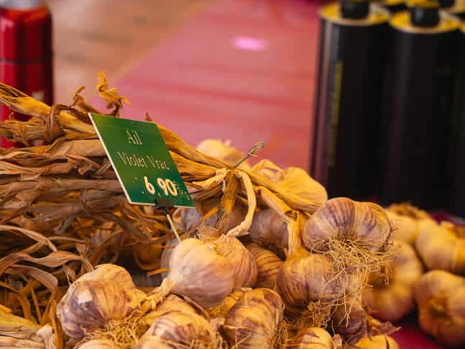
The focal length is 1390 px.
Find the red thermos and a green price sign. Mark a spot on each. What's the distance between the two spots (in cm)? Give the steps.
Red thermos: pixel (22, 47), depth: about 142.6 cm
Green price sign: pixel (141, 160), depth: about 98.1 cm
Offset in the image plane: about 20.6 cm
Depth offset = 142.6 - 98.1 = 44.5 cm
Distance = sqrt(offset in the image plane^2 + depth offset^2) = sqrt(20.6^2 + 44.5^2) = 49.0 cm
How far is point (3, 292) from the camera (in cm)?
103.5
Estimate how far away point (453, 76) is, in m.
1.471
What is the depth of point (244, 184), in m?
1.028
